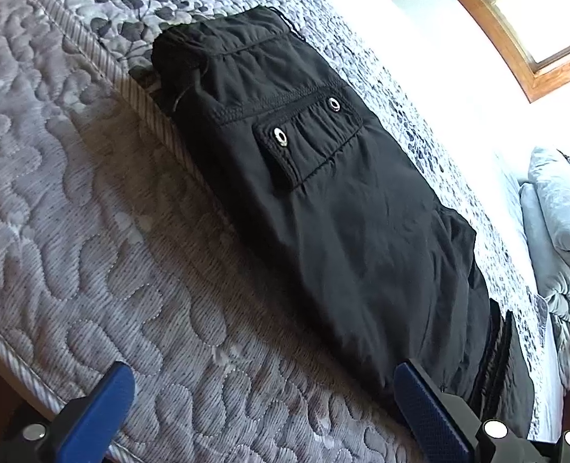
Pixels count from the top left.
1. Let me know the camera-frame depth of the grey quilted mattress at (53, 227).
Approximately 13.0 cm.
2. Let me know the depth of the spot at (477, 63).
Approximately 152.5 cm.
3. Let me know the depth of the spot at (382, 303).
Approximately 22.3 cm.
